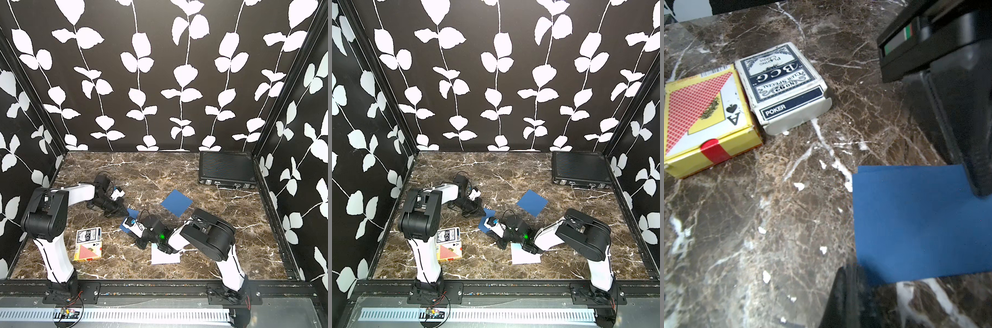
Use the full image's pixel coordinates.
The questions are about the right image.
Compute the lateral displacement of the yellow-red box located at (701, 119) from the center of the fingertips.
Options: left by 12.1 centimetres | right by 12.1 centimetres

left by 12.1 centimetres

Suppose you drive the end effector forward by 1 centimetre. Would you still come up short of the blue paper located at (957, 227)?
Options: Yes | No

Yes

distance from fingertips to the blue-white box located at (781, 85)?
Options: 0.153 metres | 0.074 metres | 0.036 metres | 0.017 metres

0.153 metres

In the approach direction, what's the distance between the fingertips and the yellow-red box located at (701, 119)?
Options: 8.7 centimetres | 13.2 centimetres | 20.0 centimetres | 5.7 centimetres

8.7 centimetres

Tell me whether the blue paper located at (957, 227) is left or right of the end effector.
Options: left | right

right

